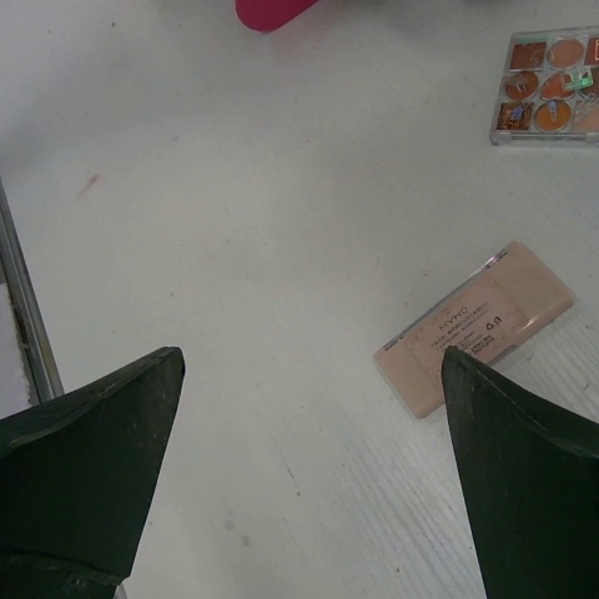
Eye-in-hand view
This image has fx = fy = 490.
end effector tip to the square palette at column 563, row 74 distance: 0.249 metres
